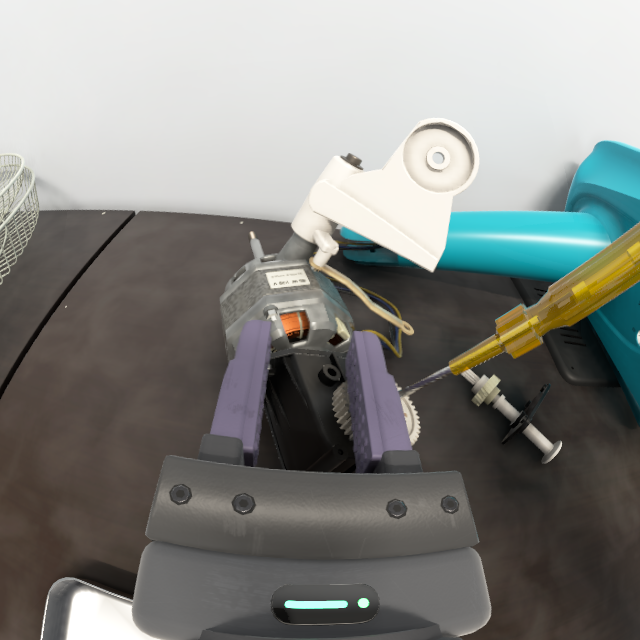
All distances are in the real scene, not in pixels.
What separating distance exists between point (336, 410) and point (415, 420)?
3.6 centimetres

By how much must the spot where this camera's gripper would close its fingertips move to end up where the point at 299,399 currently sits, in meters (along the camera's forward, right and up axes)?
(0.014, -0.005, -0.027)

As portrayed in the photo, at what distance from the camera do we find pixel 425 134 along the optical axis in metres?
0.15

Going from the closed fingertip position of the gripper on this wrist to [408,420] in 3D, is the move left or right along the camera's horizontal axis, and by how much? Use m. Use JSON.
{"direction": "right", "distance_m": 0.041}

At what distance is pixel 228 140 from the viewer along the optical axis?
320 millimetres

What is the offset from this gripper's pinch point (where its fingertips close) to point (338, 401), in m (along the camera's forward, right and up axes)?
(-0.003, 0.011, -0.023)

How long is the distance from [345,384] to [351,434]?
20mm

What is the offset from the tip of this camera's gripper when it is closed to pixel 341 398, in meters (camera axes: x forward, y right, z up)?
(-0.004, 0.012, -0.022)

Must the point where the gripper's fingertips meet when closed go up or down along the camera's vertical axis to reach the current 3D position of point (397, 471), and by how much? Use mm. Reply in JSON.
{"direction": "down", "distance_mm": 30}

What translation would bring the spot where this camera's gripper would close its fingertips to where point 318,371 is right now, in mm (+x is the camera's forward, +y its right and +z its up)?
(23, 3, -15)

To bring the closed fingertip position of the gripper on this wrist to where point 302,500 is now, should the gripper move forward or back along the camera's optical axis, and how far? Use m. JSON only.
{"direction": "back", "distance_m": 0.070}

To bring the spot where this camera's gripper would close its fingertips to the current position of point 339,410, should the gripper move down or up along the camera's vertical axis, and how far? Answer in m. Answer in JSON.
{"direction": "down", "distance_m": 0.026}

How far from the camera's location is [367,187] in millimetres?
166

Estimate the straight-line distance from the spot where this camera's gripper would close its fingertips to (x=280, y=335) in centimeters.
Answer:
3.5

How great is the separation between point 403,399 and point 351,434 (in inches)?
1.36

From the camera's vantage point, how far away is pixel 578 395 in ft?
0.81

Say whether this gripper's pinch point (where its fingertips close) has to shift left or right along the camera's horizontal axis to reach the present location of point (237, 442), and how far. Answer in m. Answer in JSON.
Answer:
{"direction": "left", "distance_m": 0.017}

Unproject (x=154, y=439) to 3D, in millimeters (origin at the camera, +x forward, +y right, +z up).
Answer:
(178, -102, -73)

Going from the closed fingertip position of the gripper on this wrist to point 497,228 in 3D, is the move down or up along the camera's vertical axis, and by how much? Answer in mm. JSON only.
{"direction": "up", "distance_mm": 90}

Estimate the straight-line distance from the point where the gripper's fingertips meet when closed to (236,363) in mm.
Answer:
36
